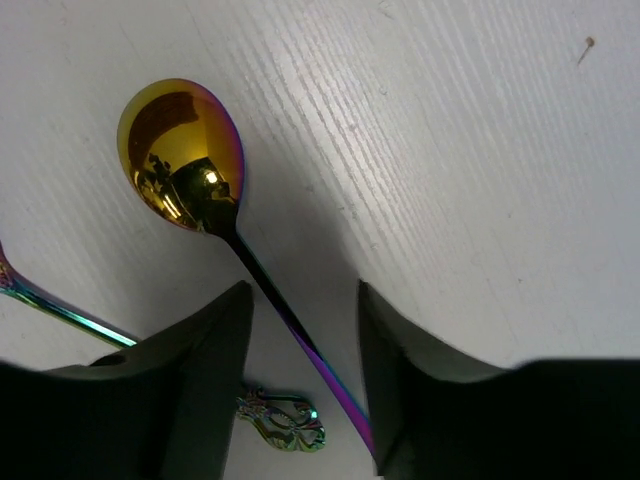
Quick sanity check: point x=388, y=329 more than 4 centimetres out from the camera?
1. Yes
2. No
1.

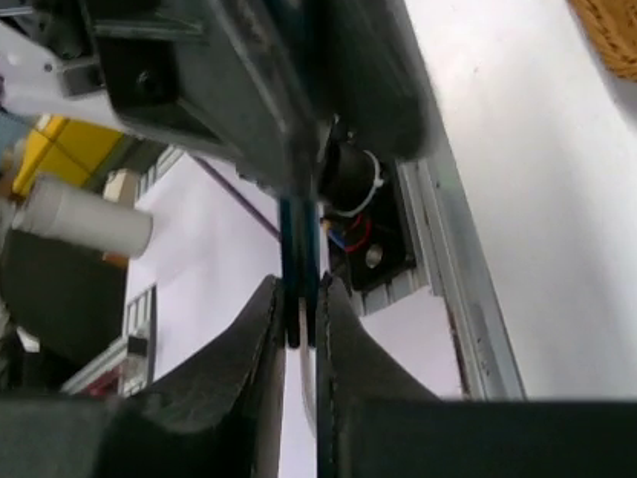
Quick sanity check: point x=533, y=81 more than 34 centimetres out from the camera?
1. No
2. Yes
2.

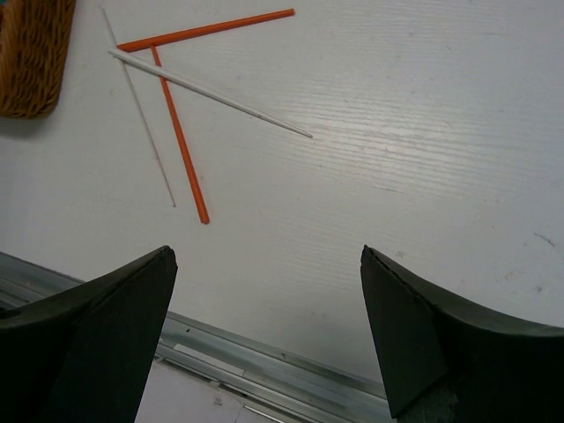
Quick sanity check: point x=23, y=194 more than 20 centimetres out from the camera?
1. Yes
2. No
1.

